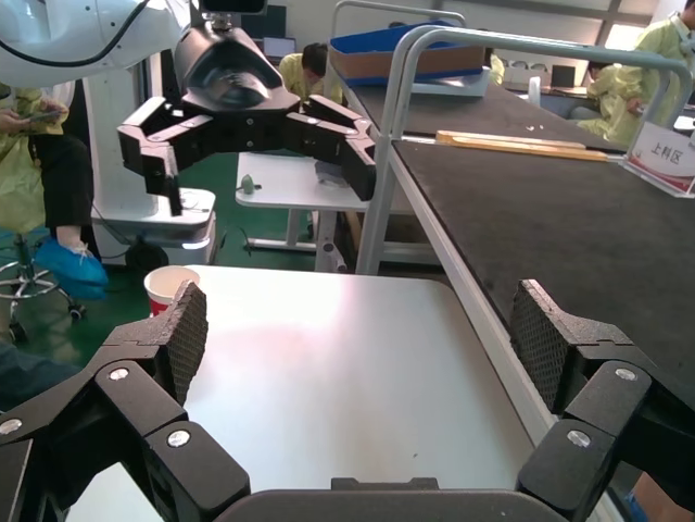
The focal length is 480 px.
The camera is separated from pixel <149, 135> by 11.0 in.
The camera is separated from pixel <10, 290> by 73.8 in.
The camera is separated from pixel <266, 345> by 29.8 in.
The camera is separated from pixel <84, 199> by 63.4 in.
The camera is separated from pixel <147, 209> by 82.1 in.
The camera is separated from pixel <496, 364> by 20.2 in.
